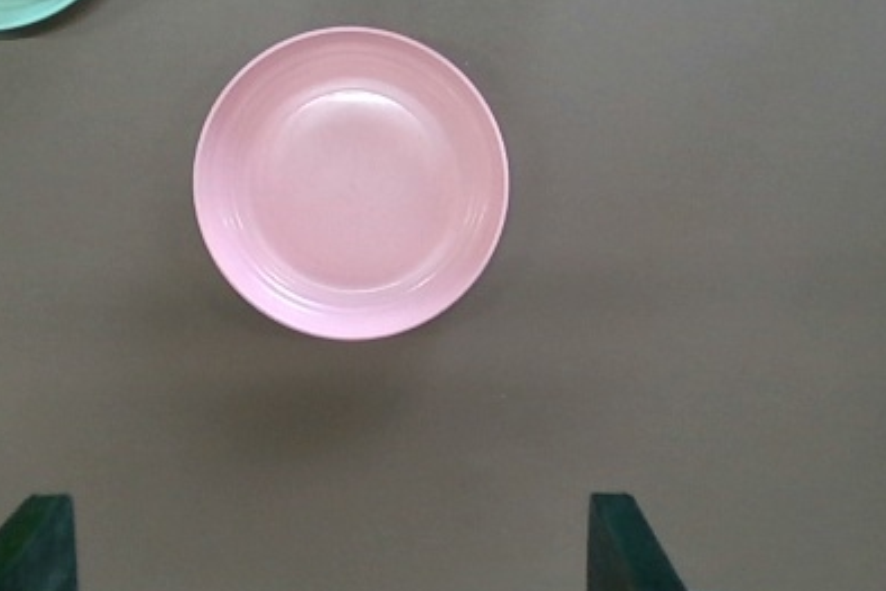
<question>how much further does the gripper need to advance to be level with the pink plate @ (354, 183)
Roughly is fine.</question>
<answer>roughly 41 centimeters</answer>
<question>Does pointing the jaws straight at the pink plate require an upward or a downward shift in the gripper camera image?</question>
<answer>up</answer>
